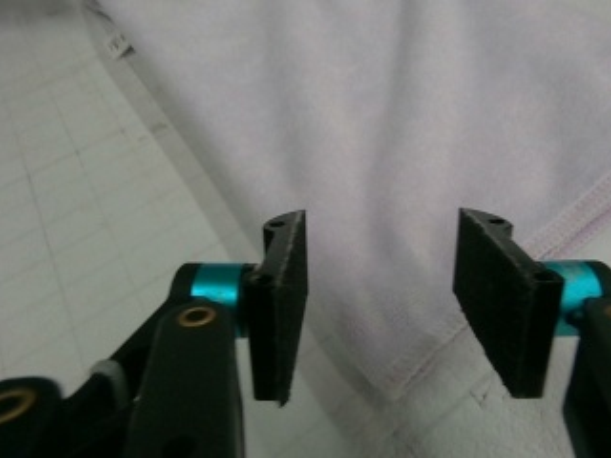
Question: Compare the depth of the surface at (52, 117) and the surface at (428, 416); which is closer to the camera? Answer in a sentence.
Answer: In the comparison between the surface at (52, 117) and the surface at (428, 416), the closer to the camera is the surface at (428, 416).

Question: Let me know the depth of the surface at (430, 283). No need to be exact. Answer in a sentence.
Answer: From the look of it, the surface at (430, 283) is 14 centimetres from the camera.

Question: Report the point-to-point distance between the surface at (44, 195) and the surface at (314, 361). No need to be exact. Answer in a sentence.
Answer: The 3D distance between the surface at (44, 195) and the surface at (314, 361) comes to 15 centimetres.

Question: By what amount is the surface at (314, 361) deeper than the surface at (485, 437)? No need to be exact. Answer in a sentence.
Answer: The front-to-back separation from the surface at (485, 437) back to the surface at (314, 361) is 2 centimetres.

